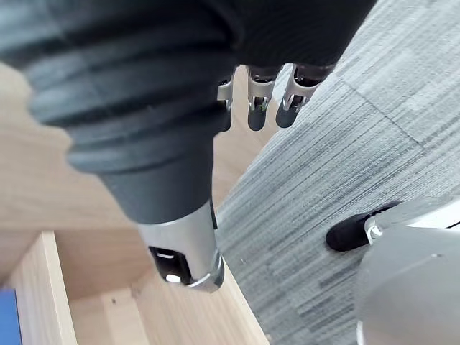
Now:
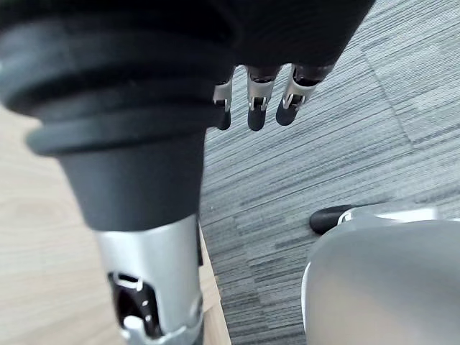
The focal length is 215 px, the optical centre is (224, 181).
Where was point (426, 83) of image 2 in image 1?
[412, 85]
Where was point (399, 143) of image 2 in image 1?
[407, 147]
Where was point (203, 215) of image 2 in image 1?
[236, 269]
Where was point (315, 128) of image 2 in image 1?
[317, 156]
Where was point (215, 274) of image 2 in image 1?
[266, 332]
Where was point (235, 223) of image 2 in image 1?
[269, 270]
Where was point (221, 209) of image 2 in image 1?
[252, 258]
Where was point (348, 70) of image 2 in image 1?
[331, 97]
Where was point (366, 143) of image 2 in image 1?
[373, 156]
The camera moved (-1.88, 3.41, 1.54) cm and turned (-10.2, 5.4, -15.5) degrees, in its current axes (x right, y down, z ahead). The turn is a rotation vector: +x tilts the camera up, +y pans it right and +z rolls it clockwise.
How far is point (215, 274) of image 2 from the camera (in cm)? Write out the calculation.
In image 1: (266, 332)
Lens distortion: small
Corrected for the turn = (266, 332) rotated by (10.2, -5.4, 15.5) degrees = (210, 283)
Disparity in y = 283 − 274 = 9 px, too small to triangulate
Depth ≈ 64.6 cm
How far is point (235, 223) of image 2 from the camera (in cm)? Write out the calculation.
In image 1: (269, 270)
Lens distortion: small
Corrected for the turn = (269, 270) rotated by (10.2, -5.4, 15.5) degrees = (228, 233)
Disparity in y = 233 − 223 = 10 px
Pixels from centre = 233 − 181 = 52 px
Depth = (focal length × move down − pixels from centre × move ahead) / disparity = (215 × 3.41 − 52 × 1.54) / 10 = (733.15 − 80.08) / 10 = 653.07 / 10 = 65.3 cm
